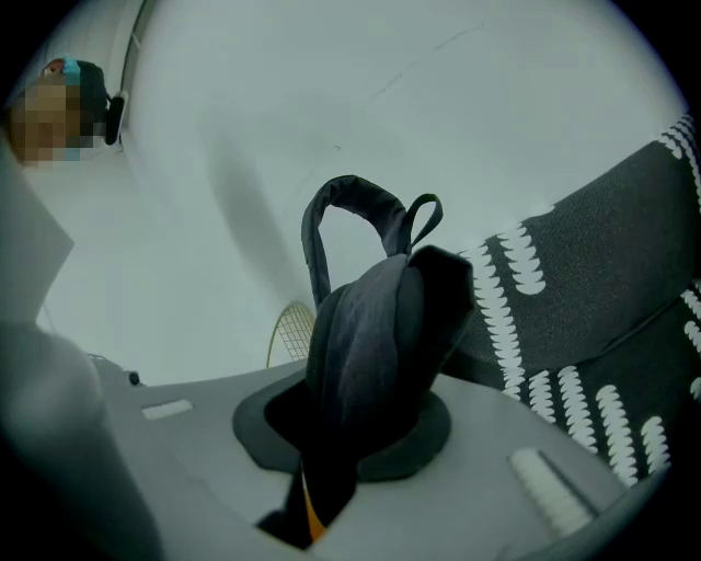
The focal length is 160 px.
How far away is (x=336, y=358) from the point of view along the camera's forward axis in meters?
0.070

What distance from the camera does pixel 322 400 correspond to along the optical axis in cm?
6.6

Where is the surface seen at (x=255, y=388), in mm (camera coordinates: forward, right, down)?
(58, -40, 48)

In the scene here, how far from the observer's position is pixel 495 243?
22.9cm

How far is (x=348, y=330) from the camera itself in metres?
0.073

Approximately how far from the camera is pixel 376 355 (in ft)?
0.209

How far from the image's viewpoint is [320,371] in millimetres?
70

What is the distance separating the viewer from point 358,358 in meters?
0.065

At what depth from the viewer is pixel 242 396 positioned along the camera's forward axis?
5.2cm

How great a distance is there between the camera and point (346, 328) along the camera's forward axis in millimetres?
74

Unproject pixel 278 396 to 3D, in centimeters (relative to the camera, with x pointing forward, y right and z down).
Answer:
(5.6, -2.9, 4.9)

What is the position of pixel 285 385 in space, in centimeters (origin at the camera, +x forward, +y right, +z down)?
(6.2, -2.7, 4.7)
